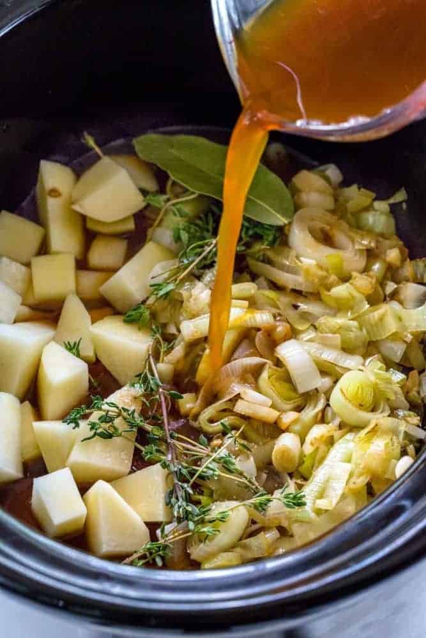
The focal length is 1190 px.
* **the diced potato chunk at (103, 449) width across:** 2.7 centimeters
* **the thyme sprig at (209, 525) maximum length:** 7.7 centimeters
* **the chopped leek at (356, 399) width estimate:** 2.3 centimeters
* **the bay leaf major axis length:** 8.7 centimeters
